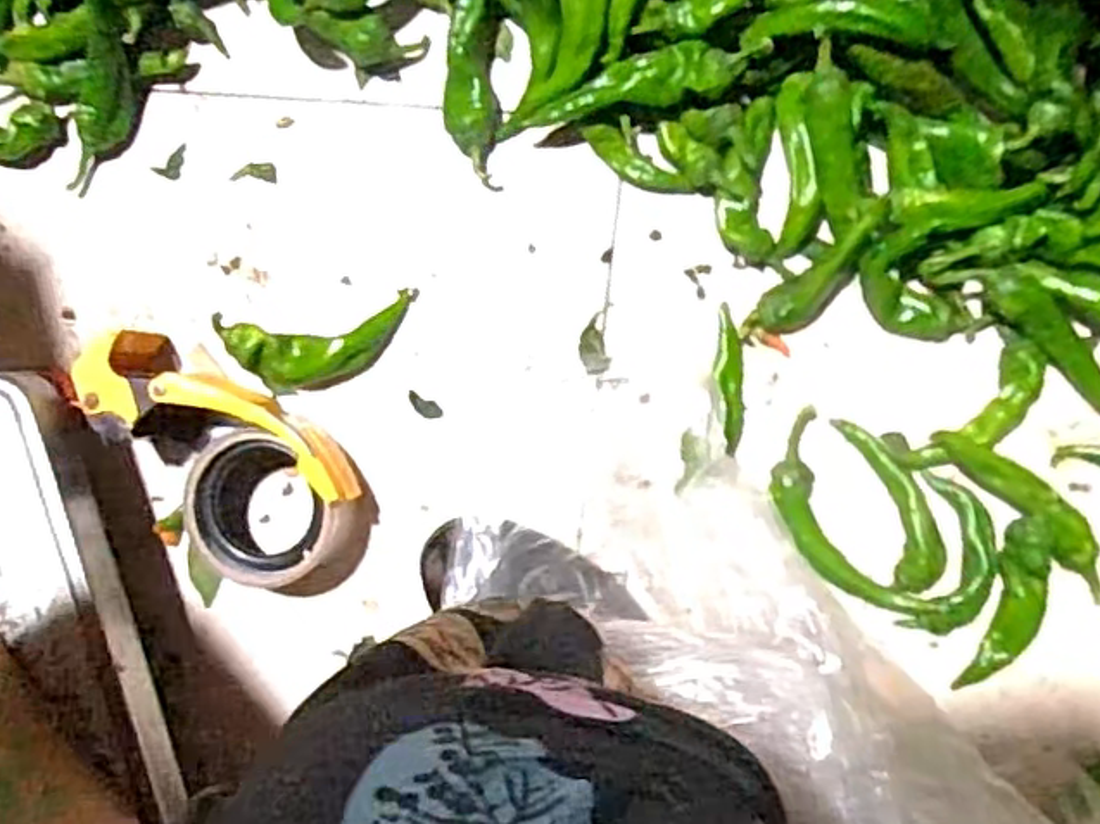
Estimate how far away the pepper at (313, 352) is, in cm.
56.5
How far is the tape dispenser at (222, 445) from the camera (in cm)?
55.4
